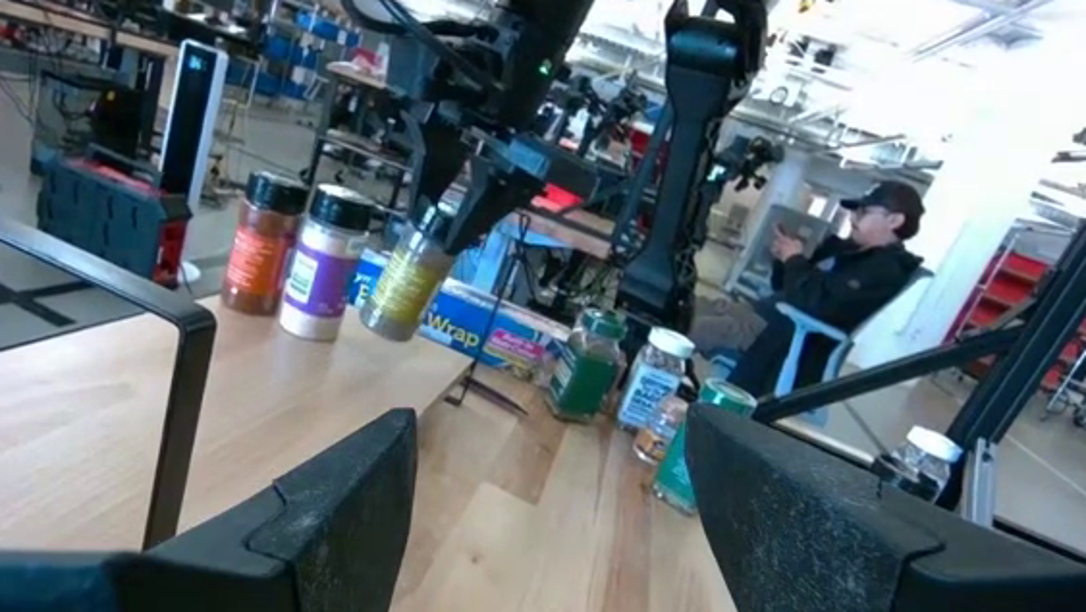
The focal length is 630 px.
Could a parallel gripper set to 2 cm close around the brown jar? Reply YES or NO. NO
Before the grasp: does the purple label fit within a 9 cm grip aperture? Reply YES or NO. YES
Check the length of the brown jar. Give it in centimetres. 10.7
